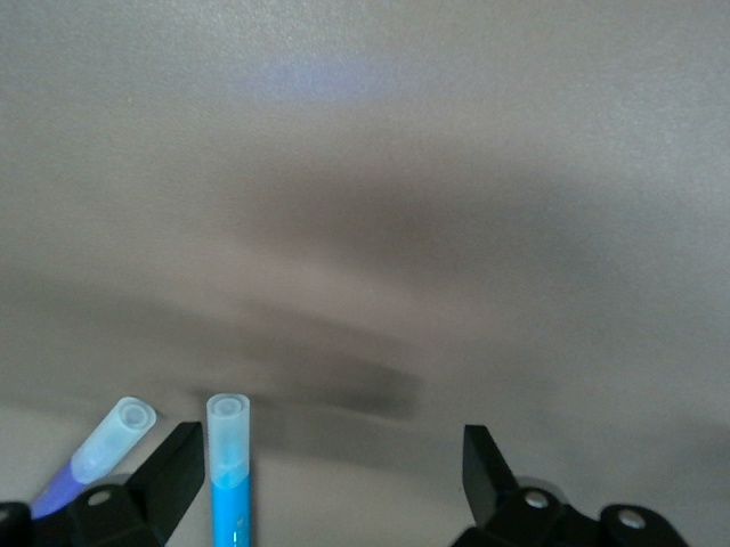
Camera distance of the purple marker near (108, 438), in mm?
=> 165
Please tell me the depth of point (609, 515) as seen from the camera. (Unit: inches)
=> 3.9
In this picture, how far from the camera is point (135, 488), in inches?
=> 4.4
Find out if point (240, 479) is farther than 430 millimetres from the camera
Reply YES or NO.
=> NO
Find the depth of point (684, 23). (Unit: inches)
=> 4.9
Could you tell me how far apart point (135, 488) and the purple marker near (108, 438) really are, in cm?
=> 6.5
